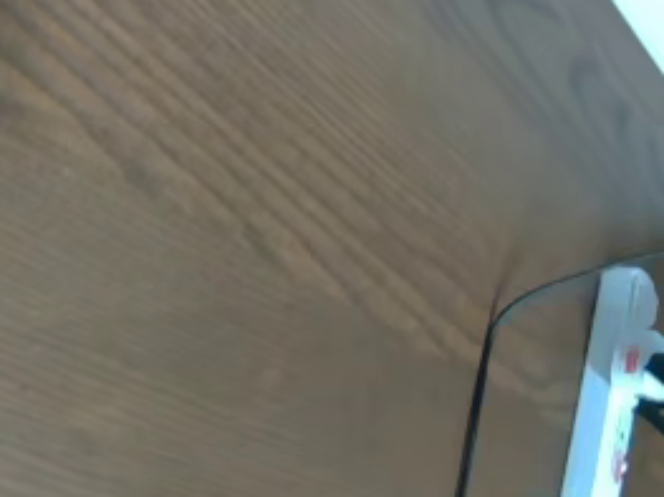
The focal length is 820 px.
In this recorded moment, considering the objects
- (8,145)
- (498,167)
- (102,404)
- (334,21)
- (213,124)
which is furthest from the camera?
(498,167)

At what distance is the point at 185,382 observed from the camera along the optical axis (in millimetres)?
382

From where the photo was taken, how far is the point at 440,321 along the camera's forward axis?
0.557m

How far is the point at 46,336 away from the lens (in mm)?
321

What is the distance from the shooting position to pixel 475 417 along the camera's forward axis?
597 mm

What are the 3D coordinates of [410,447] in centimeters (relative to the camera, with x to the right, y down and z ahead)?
(4.6, 12.5, 53.4)

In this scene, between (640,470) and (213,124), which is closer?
(213,124)

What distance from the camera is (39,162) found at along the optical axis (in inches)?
12.46

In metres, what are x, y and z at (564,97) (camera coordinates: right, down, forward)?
(0.175, -0.118, 0.692)

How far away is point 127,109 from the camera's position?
0.352 meters

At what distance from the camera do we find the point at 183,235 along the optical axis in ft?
1.244

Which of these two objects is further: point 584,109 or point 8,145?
point 584,109

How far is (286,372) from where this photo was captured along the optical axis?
44.0cm

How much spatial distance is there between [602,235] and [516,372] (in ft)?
0.582

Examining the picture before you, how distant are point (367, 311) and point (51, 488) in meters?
0.225

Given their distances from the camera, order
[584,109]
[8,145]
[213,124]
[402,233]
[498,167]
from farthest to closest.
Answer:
[584,109] → [498,167] → [402,233] → [213,124] → [8,145]

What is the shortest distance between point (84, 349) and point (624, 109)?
23.46 inches

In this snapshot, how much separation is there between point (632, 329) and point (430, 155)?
0.276 m

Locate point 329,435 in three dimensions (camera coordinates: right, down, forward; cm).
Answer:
(-0.3, 10.5, 46.9)

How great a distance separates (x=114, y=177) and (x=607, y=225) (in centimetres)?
52.8

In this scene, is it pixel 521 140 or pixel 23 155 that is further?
pixel 521 140

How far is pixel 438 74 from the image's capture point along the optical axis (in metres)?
0.550
